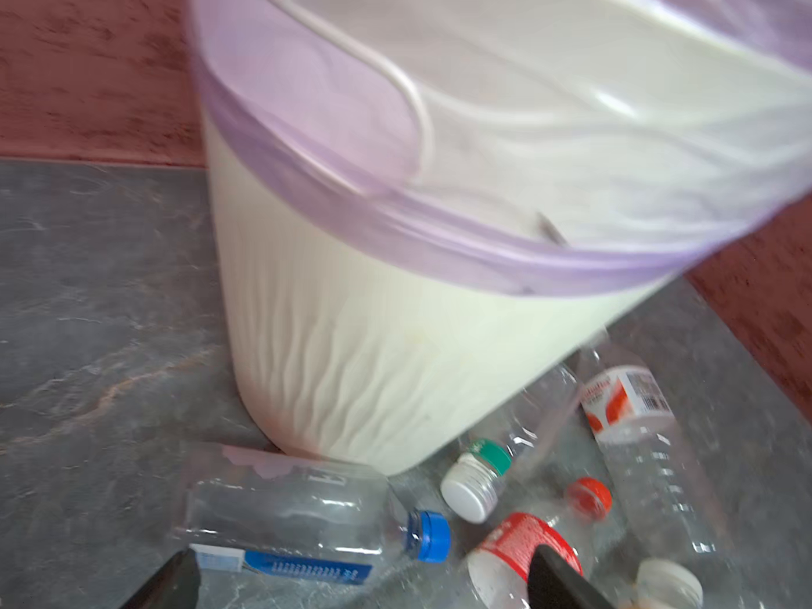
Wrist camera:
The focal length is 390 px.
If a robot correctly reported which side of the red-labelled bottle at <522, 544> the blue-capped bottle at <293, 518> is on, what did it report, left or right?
left
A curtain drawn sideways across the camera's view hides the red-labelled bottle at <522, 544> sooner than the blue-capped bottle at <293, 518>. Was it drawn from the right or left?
right
